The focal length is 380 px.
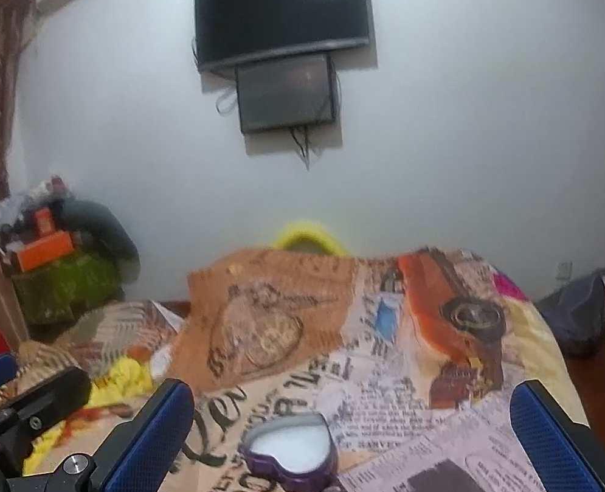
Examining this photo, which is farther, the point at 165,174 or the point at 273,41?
the point at 165,174

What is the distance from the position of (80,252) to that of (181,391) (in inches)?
70.19

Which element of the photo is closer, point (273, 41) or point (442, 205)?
point (273, 41)

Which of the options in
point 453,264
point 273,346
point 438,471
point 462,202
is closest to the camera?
point 438,471

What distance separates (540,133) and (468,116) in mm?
336

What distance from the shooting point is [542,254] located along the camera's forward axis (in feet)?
4.805

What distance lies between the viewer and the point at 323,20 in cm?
130.3

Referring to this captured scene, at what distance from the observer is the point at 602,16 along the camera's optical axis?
1060 millimetres

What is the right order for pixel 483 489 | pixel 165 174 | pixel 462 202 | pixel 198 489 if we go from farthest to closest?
1. pixel 165 174
2. pixel 462 202
3. pixel 198 489
4. pixel 483 489

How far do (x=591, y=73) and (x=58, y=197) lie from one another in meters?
2.502

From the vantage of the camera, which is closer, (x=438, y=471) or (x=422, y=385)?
(x=438, y=471)

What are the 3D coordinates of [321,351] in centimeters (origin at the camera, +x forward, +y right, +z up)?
(65.5, 3.3, -18.9)

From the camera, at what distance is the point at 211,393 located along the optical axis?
2.142ft

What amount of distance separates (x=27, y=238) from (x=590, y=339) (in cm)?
247.6

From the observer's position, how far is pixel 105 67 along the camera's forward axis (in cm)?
157.8

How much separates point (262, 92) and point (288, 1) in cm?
40.9

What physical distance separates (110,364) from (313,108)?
1.155m

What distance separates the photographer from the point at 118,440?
0.079 metres

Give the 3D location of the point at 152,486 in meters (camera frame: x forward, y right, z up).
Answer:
(0.078, -0.042, -0.061)

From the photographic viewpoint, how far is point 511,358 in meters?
0.604

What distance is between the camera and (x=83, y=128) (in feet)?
5.530

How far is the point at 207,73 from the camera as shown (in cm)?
151.6

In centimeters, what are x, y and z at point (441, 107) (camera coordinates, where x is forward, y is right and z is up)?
(137.9, 54.6, 57.4)
